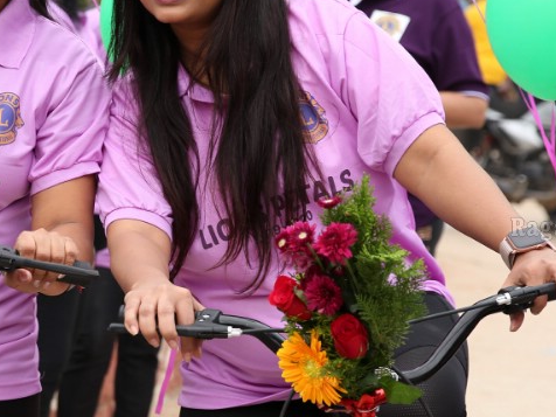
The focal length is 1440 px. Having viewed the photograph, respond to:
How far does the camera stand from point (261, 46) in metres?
2.66

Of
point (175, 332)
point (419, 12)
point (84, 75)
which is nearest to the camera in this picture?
point (175, 332)

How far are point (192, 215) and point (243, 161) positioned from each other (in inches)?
5.4

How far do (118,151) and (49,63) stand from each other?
0.22 metres

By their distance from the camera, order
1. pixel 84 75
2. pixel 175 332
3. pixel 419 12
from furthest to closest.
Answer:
pixel 419 12, pixel 84 75, pixel 175 332

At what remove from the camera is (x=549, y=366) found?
7605mm

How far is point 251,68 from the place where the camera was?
264 centimetres

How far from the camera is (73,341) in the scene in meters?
4.53

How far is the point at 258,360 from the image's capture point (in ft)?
8.70

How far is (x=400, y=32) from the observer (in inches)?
179

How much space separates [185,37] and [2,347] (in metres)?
0.69

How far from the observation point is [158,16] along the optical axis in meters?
2.65

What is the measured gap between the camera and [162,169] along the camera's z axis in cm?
265

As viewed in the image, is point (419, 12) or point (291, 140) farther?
point (419, 12)

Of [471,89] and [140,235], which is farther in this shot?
[471,89]

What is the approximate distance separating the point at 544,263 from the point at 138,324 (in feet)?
2.30

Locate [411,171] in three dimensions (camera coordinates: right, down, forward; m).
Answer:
(0.24, -0.07, 2.69)

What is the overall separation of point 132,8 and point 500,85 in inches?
339

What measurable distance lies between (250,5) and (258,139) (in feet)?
0.86

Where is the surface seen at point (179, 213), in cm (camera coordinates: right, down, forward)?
(-18, 1, 264)

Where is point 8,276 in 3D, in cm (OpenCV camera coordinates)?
(-48, 12, 253)

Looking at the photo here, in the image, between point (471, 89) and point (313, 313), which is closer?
point (313, 313)

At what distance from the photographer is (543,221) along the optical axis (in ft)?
38.7
